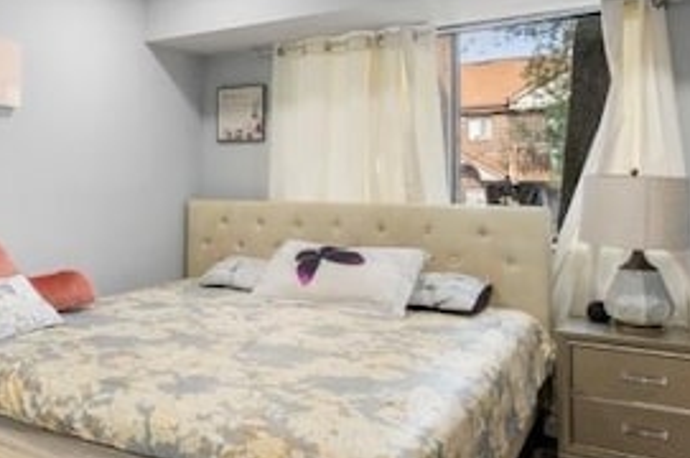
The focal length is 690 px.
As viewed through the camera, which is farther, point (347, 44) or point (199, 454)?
point (347, 44)

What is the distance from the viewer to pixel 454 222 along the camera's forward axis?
3779 millimetres

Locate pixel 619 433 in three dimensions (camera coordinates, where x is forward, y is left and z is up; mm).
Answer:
(3296, -1059, -818)

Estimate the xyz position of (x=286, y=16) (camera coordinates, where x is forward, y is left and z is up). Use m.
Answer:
(3.61, 0.32, 1.13)

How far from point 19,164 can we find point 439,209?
2.18 metres

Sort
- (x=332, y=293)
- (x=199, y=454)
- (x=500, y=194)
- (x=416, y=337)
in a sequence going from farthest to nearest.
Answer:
(x=500, y=194) > (x=332, y=293) > (x=416, y=337) > (x=199, y=454)

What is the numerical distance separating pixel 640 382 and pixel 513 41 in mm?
1801

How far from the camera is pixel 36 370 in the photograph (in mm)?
2178

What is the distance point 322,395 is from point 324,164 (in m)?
2.26

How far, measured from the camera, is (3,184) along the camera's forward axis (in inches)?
122

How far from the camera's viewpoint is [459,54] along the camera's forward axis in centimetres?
408

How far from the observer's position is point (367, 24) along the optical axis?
3.85m

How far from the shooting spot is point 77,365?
225 cm

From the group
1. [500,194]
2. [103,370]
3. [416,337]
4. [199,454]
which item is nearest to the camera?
[199,454]

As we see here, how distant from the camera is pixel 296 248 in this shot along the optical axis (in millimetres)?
3781

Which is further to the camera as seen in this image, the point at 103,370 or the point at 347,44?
the point at 347,44

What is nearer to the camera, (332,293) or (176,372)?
(176,372)

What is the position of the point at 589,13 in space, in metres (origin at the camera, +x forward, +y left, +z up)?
(3.79, -1.17, 1.10)

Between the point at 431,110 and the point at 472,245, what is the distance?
2.57 ft

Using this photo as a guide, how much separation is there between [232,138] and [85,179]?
1173mm

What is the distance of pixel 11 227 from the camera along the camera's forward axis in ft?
10.4

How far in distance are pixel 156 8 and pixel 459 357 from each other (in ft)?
8.82

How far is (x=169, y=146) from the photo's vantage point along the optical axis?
14.1 ft
